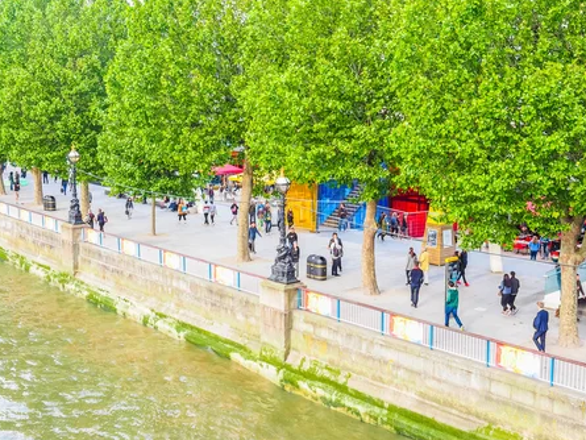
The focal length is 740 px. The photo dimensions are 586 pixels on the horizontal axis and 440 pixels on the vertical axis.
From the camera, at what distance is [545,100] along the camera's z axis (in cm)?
1529

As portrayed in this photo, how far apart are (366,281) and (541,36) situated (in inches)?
386

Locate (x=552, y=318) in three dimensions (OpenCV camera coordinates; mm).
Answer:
(7188, 2719, 20350)

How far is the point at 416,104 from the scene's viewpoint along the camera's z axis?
18.4 m

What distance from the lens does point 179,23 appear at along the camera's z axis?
89.4ft

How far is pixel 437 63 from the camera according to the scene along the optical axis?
17583 mm

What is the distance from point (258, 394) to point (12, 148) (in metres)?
26.2

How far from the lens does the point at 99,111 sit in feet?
115

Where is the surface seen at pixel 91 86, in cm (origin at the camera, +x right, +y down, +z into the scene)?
(-1018, -676, 3776)

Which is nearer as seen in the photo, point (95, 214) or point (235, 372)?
point (235, 372)

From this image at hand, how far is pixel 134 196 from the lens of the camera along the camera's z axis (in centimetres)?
3460

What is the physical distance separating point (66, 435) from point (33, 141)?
24.2 m

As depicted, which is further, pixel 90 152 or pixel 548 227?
pixel 90 152

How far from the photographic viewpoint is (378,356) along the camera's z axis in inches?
699

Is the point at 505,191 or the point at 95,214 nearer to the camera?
the point at 505,191

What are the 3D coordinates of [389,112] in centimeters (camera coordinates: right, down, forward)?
(283, -316, 2175)

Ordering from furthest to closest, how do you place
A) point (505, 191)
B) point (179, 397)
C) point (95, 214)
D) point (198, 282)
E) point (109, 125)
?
point (95, 214) → point (109, 125) → point (198, 282) → point (179, 397) → point (505, 191)

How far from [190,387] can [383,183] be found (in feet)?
27.2

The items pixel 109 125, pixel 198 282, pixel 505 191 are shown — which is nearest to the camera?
pixel 505 191

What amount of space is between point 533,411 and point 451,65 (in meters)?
8.11

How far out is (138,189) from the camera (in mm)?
31486

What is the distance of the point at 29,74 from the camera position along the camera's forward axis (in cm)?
3860

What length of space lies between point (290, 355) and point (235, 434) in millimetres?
3379
